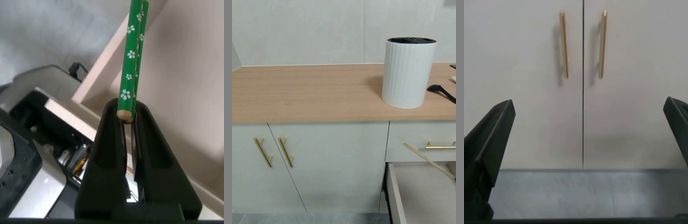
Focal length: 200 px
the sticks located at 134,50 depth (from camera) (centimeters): 11.1
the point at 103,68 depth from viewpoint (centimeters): 35.3
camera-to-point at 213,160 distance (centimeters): 44.3
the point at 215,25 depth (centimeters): 44.1
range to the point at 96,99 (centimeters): 41.5
